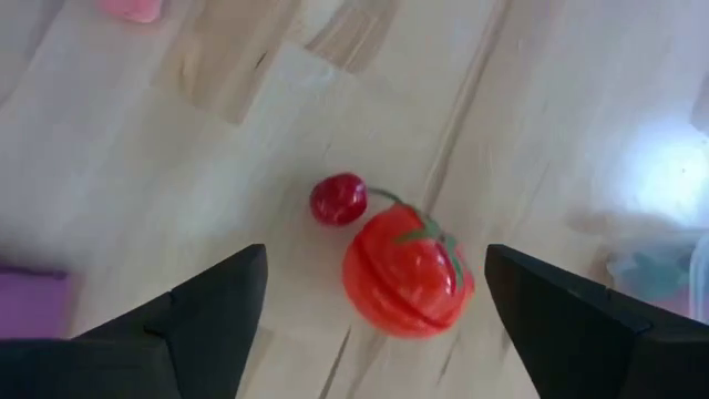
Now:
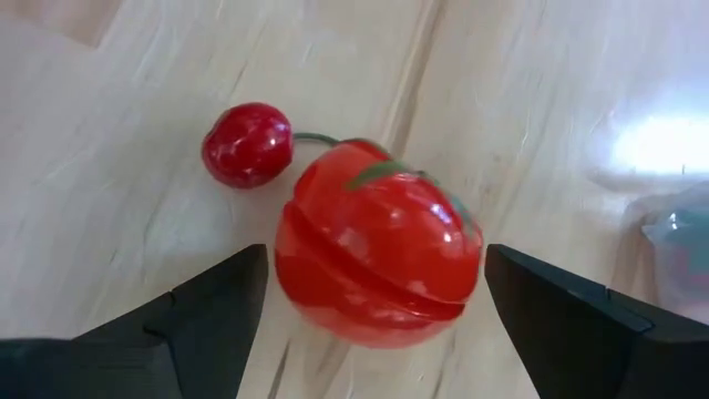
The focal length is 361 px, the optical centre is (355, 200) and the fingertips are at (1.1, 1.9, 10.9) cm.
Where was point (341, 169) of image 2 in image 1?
[392, 228]
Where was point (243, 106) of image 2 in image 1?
[338, 176]
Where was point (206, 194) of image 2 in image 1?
[305, 225]
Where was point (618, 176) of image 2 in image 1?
[593, 226]
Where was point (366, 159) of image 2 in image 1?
[407, 224]
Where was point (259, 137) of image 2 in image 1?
[347, 197]
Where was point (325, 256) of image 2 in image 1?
[374, 279]
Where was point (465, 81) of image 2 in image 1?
[485, 151]
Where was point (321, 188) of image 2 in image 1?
[378, 238]
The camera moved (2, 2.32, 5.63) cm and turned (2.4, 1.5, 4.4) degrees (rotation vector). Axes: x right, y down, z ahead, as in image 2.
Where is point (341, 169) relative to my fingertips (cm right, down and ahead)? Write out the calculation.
In image 1: (392, 228)
Lens distortion: small
Without the rotation = (392, 228) rotated by (-2.4, -1.5, -4.4) degrees = (385, 241)
Parallax in y = 241 − 169 = 72 px
Pixels from centre = 241 − 200 = 41 px
Depth = (focal length × move down − pixels from centre × move ahead) / parallax = (361 × 2.32 − 41 × 5.63) / 72 = (837.52 − 230.83) / 72 = 606.69 / 72 = 8.4 cm
Right of the camera = (x − centre x) × depth / focal length = (341 − 355) × 8.4 / 361 = -0.3 cm
Down from the camera = (y − centre y) × depth / focal length = (169 − 200) × 8.4 / 361 = -0.7 cm
From the fingertips = (right, down, depth) − fingertips = (-0.3, -0.7, 8.4) − (1.1, 1.9, 10.9) = (-1.4, -2.6, -2.5) cm
Between the fingers? no
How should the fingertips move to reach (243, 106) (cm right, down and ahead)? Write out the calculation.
In image 1: (338, 176)
Lens distortion: small
Without the rotation = (338, 176) rotated by (-2.4, -1.5, -4.4) degrees = (327, 193)
Parallax in y = 193 − 106 = 87 px
Pixels from centre = 193 − 200 = -7 px
Depth = (focal length × move down − pixels from centre × move ahead) / parallax = (361 × 2.32 − (-7) × 5.63) / 87 = (837.52 − (-39.41)) / 87 = 876.93 / 87 = 10.1 cm
Right of the camera = (x − centre x) × depth / focal length = (243 − 355) × 10.1 / 361 = -3.1 cm
Down from the camera = (y − centre y) × depth / focal length = (106 − 200) × 10.1 / 361 = -2.6 cm
From the fingertips = (right, down, depth) − fingertips = (-3.1, -2.6, 10.1) − (1.1, 1.9, 10.9) = (-4.2, -4.5, -0.8) cm
Between the fingers? no
